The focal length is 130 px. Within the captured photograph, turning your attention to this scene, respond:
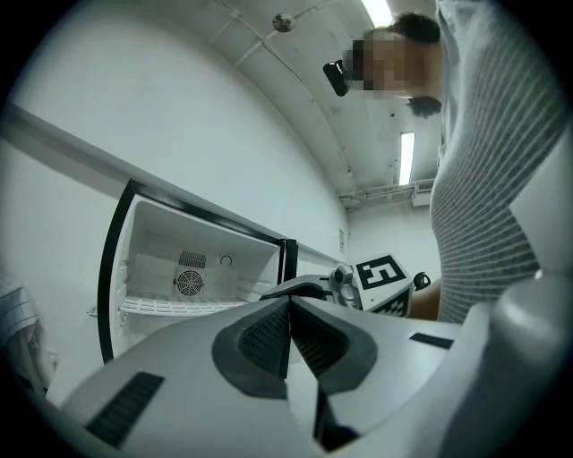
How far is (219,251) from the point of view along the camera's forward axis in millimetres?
455

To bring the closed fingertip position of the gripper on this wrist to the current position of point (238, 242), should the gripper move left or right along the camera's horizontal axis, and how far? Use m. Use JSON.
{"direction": "left", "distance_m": 0.141}

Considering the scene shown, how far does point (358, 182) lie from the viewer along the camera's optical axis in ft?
8.921

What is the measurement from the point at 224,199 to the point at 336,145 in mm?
1865

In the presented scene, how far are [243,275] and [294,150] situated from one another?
67.78 inches

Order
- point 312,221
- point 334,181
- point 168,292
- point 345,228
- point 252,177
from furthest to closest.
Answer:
point 345,228 → point 334,181 → point 312,221 → point 252,177 → point 168,292

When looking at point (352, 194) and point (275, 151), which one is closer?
point (275, 151)

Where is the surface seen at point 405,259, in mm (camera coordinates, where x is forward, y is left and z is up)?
(2408, -2655, -696)

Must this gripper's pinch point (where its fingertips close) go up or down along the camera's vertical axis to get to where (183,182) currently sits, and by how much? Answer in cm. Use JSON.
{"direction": "up", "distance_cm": 31.1}

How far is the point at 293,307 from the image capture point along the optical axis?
0.096 m

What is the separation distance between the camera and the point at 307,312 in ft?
0.256

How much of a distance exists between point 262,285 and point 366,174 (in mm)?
3018

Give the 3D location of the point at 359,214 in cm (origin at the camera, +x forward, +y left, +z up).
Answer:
(339.4, -198.6, 39.4)

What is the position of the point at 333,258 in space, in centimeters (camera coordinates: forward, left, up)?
(235.3, -86.1, -53.4)

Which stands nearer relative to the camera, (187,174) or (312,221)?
(187,174)

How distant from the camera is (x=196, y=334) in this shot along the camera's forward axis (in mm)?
46

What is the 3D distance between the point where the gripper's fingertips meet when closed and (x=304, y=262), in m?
1.842

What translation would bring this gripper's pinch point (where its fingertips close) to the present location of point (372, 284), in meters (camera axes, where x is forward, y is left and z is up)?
(0.022, -0.090, -0.010)

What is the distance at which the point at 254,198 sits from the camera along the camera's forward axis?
105.1cm

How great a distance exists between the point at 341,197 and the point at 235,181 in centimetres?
276.3

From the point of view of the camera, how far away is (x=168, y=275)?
1.028 ft

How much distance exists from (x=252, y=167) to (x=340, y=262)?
255.5 cm

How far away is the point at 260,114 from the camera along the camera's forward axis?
1.184m

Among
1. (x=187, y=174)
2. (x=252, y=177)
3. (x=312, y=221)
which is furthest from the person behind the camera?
(x=312, y=221)

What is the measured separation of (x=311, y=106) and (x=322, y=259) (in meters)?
2.386

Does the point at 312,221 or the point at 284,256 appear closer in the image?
the point at 284,256

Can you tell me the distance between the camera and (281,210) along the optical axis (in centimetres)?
130.9
